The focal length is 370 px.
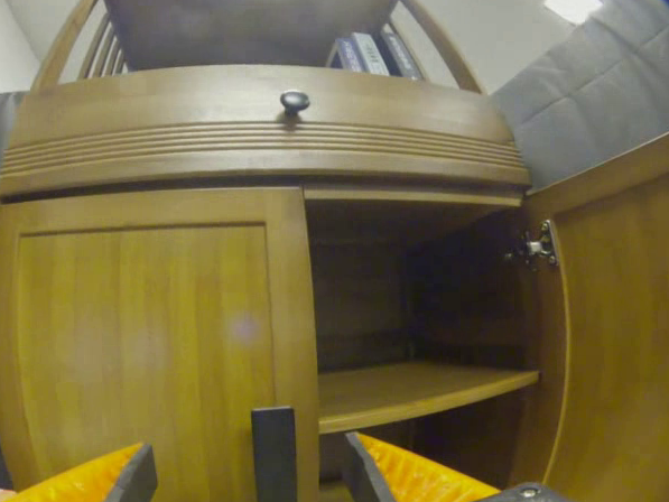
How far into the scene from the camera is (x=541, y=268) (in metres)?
0.382

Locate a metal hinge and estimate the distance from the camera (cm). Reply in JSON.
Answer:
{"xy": [537, 249], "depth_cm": 37.9}

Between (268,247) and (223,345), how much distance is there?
10.3 centimetres

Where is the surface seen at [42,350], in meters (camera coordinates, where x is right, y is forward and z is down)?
(-0.242, 0.217, 0.096)

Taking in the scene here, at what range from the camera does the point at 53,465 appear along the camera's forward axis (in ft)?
0.631

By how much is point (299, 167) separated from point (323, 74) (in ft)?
0.520

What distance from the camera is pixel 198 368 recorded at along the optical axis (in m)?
0.264

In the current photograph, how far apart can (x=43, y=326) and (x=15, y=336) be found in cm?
3.3

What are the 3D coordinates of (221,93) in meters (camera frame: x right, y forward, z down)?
(-0.109, 0.333, -0.192)

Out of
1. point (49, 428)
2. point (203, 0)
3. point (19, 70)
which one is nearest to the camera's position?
point (49, 428)

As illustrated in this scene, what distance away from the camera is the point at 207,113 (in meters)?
0.320

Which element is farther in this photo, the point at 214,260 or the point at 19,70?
the point at 19,70

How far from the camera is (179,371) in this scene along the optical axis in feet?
0.844

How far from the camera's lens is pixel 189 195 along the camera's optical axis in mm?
291

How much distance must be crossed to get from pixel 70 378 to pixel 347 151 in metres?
0.355

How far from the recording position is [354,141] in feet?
1.170

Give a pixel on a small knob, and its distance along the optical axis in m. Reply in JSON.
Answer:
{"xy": [295, 102], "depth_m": 0.333}

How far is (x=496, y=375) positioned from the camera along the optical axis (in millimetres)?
387

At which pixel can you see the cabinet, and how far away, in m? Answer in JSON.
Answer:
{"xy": [257, 143], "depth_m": 0.324}

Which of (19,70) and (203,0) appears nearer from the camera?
(203,0)
